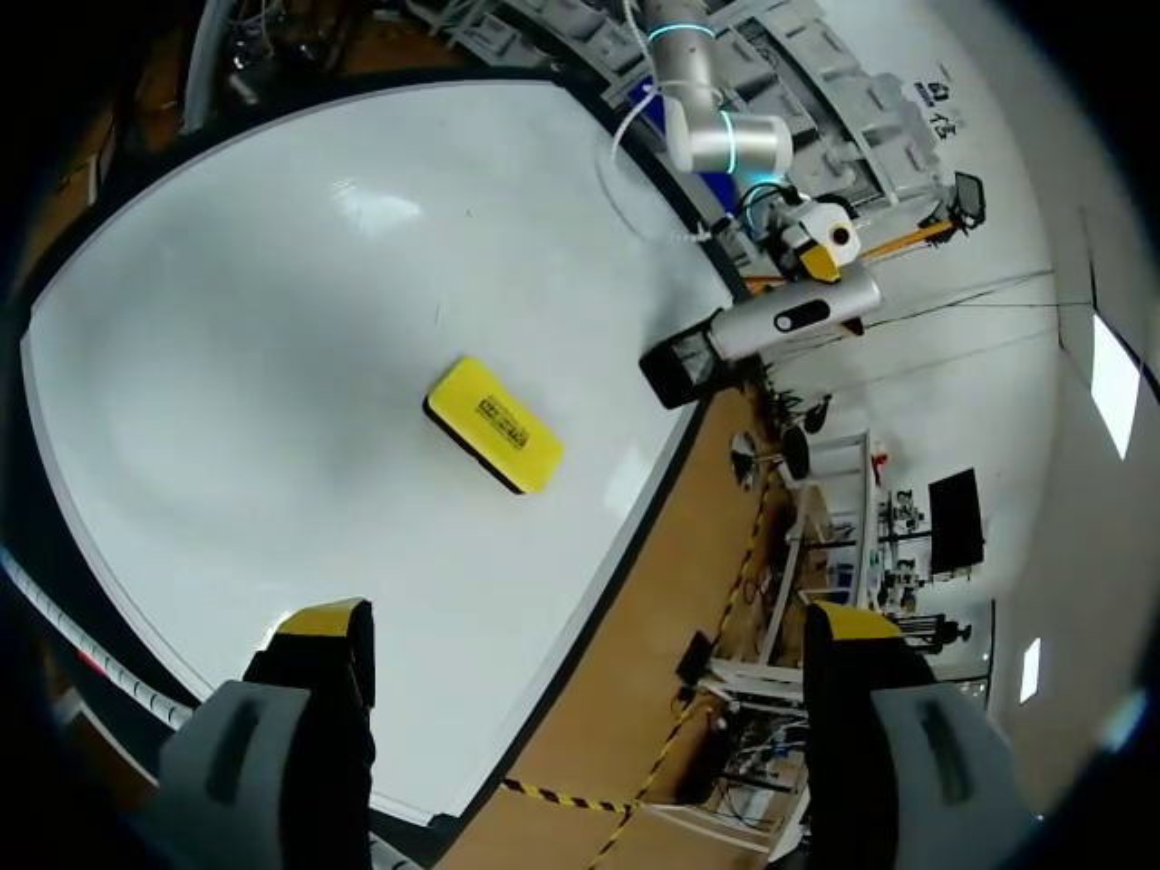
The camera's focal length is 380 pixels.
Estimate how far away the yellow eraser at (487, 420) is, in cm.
28.4
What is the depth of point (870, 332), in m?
1.989
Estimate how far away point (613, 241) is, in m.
0.458
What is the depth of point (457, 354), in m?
0.288
